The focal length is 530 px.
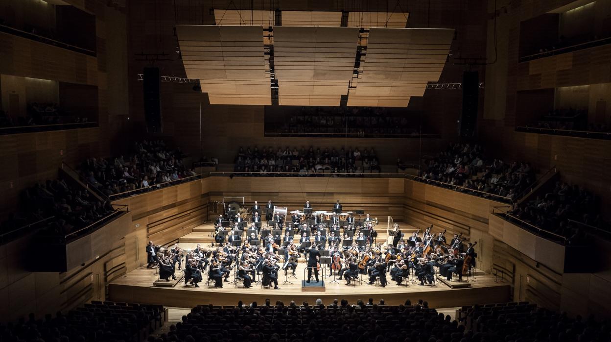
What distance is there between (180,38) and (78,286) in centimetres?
781

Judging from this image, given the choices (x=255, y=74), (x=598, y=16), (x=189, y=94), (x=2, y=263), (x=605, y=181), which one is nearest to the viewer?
(x=2, y=263)

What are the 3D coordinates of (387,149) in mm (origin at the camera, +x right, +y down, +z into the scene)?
(3266, -848, 21000)

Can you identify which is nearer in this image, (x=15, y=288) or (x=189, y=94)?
(x=15, y=288)

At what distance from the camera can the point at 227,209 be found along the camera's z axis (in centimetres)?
1786

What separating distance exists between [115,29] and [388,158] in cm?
1113

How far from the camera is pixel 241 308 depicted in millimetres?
10156

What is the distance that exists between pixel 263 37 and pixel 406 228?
8223mm

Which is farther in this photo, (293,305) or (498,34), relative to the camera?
(498,34)

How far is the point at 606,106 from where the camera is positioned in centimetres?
1412

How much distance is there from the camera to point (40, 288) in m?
11.0

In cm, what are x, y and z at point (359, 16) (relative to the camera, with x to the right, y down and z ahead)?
(190, -543, 1853)

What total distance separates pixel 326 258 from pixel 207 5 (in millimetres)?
11330

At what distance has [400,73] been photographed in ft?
56.9

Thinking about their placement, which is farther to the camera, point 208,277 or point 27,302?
point 208,277

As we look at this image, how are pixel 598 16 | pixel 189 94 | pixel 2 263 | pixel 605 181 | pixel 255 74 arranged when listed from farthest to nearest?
pixel 189 94
pixel 255 74
pixel 598 16
pixel 605 181
pixel 2 263

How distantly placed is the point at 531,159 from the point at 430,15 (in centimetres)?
730

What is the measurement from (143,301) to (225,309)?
3847 mm

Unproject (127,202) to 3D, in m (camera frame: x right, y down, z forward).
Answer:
(-4.93, 0.87, 14.55)

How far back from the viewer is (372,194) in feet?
64.5

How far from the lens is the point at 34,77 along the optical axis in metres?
13.1

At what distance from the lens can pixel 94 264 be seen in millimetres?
13023

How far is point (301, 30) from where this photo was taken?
51.2 feet
